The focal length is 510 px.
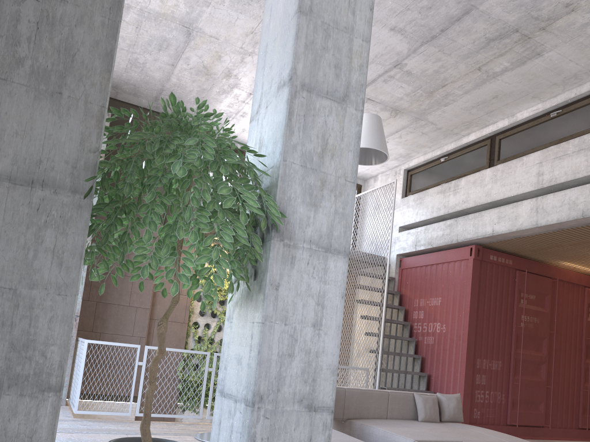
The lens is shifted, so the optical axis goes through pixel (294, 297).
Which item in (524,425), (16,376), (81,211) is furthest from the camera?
(524,425)

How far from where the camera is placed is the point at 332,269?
234 cm

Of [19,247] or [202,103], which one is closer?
[19,247]

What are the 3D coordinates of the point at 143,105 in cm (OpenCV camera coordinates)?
(-266, -336, 885)

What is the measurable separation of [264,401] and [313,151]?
115cm

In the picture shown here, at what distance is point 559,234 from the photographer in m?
7.37

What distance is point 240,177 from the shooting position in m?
2.14

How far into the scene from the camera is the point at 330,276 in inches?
92.0

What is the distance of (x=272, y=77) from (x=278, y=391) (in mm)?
1539

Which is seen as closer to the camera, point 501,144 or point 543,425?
point 501,144

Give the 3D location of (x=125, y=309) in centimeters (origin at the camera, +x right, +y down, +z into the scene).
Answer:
(-288, 22, 858)

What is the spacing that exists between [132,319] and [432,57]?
20.0ft

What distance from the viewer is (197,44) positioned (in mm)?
6847

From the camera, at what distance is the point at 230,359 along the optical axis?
8.04 ft

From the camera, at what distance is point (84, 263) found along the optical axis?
2027mm

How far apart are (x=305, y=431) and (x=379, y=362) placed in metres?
6.17

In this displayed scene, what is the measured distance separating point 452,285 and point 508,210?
1.57 metres

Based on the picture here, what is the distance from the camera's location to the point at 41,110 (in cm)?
182

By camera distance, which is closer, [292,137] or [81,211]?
[81,211]

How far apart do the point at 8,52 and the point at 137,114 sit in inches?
19.8

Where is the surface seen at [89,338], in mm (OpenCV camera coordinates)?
(-3377, 685, 8306)

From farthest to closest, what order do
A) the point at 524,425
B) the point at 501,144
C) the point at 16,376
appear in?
the point at 524,425 → the point at 501,144 → the point at 16,376

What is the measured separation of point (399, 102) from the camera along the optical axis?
7.80 metres
